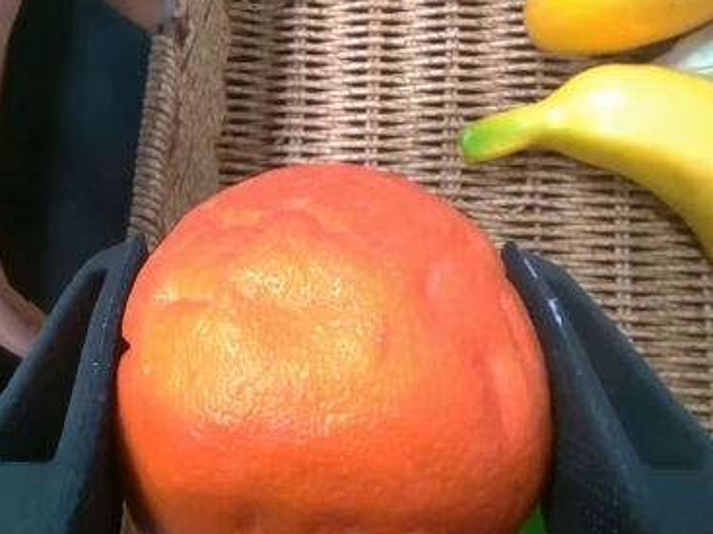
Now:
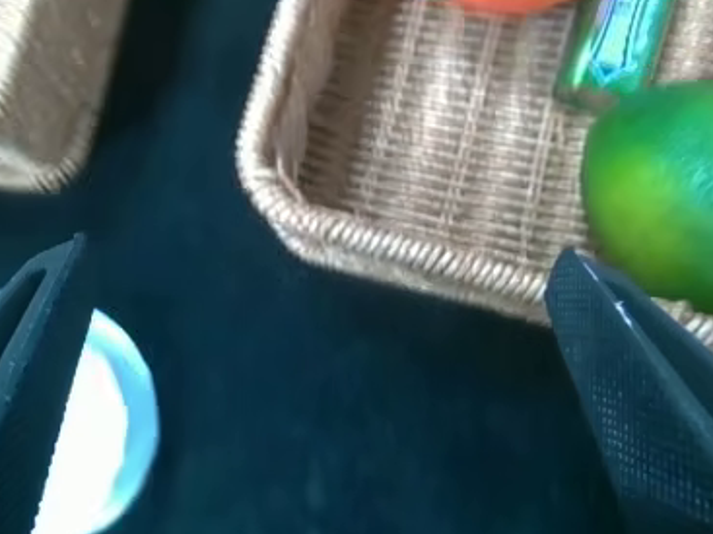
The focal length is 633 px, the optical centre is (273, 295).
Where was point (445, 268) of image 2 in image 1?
out of view
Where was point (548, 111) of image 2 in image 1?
hidden
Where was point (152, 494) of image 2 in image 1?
out of view
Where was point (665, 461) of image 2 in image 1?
on the gripper
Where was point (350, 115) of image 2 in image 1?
hidden
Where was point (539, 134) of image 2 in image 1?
hidden
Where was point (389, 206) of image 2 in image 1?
out of view
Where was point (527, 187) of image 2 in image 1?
out of view
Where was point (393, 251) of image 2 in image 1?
out of view
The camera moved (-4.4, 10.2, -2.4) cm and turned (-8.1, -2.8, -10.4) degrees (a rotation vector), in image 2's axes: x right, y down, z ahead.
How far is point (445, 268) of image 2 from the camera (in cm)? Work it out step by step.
In image 1: out of view, so can't triangulate
Estimated depth ≈ 18.0 cm
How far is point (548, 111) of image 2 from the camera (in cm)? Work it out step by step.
In image 1: hidden, so can't triangulate
Estimated depth ≈ 24.2 cm
